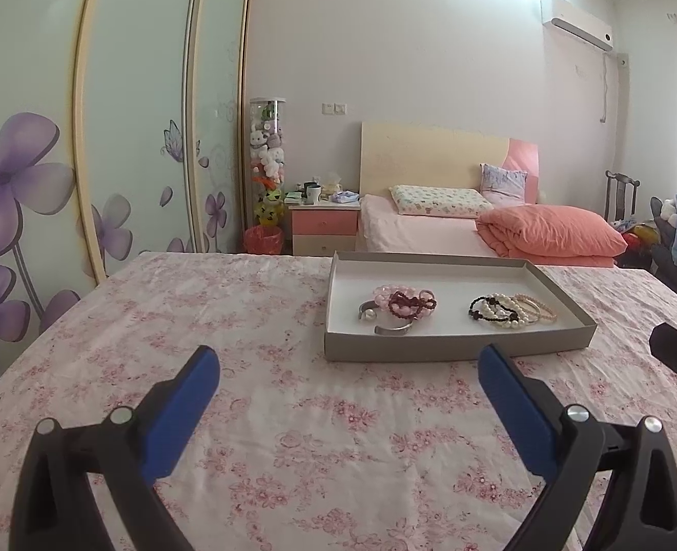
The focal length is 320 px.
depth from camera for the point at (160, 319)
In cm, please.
Depth: 34.7 cm.
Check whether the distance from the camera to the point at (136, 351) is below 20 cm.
nope
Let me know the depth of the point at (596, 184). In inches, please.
Its depth is about 87.8 in.
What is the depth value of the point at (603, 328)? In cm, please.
That's 33.0 cm.
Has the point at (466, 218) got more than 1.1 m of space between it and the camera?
yep
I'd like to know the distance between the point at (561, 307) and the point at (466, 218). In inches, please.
63.8 in or so.
